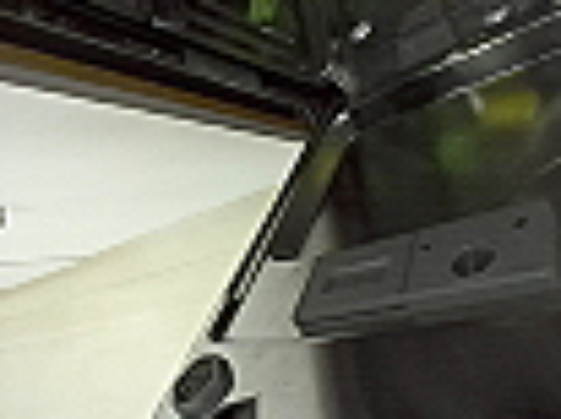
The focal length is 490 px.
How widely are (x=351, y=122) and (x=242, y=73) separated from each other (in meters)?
0.176

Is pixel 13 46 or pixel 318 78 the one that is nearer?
pixel 13 46

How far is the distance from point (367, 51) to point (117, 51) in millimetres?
398

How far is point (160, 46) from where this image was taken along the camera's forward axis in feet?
2.028

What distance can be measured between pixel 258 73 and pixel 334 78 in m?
0.156

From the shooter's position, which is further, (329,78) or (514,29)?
(329,78)

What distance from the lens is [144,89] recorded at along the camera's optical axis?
57.7 centimetres

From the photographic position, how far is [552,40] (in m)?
0.533

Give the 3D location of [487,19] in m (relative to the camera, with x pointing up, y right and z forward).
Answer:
(0.263, 0.285, 0.648)

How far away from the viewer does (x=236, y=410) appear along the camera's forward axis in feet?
0.383

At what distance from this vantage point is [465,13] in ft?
2.206

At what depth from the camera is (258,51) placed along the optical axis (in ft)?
2.241

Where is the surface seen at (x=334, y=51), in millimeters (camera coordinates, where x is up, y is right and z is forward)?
(250, 87, 771)

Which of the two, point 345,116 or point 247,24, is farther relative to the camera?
point 345,116

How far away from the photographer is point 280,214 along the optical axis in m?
0.615

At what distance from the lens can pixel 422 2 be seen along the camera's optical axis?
71.6 cm

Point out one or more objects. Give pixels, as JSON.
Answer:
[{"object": "racks", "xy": [291, 8]}]

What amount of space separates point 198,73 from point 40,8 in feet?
0.595
